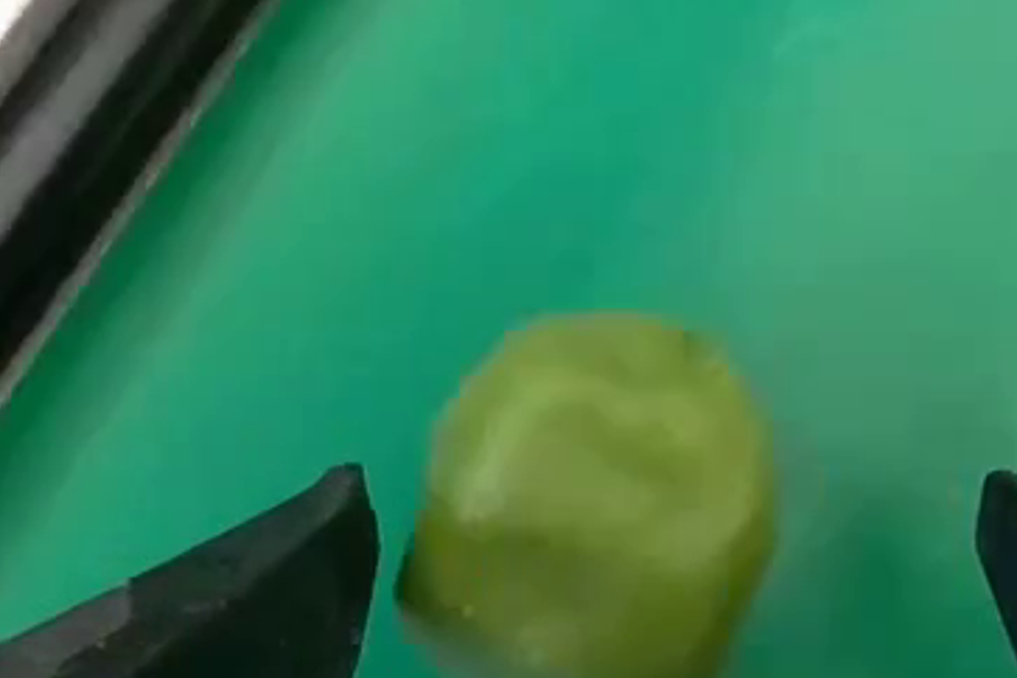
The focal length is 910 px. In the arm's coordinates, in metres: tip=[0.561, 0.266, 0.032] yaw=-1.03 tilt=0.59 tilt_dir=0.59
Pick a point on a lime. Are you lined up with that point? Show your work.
Lime: pixel (592, 525)
Going straight down, the gripper lands at: (685, 509)
Error right in the picture ≈ -0.011 m
Error up in the picture ≈ -0.003 m
Picture right, in the arm's axes = (cos(yaw), sin(yaw)) = (cos(-1.03), sin(-1.03)) = (0.515, -0.857)
Picture up, in the arm's axes = (-sin(yaw), cos(yaw)) = (0.857, 0.515)
Move = error right × picture right + error up × picture up = -0.011 × (0.515, -0.857) + (-0.003) × (0.857, 0.515) = (-0.008, 0.008) m
Goal = tip + move = (0.561, 0.266) + (-0.008, 0.008) = (0.553, 0.274) m
Distance to move = √((-0.008)² + 0.008²) = 0.011 m
Lined up (within 0.02 m)? 0.011 < 0.02, so yes
